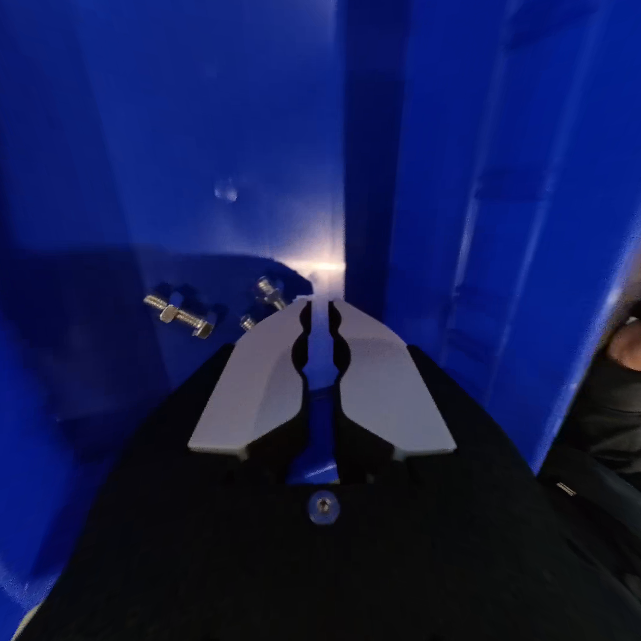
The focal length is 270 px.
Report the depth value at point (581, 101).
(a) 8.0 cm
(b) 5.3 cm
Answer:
(a) 8.0 cm
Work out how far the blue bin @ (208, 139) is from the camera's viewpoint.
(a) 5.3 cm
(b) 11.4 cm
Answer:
(b) 11.4 cm
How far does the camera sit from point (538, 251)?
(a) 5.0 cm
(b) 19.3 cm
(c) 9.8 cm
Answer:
(c) 9.8 cm
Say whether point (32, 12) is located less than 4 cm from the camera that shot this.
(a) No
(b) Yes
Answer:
(a) No
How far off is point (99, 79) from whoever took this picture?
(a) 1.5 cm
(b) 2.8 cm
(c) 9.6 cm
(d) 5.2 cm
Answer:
(c) 9.6 cm
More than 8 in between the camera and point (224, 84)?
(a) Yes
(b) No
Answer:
(b) No
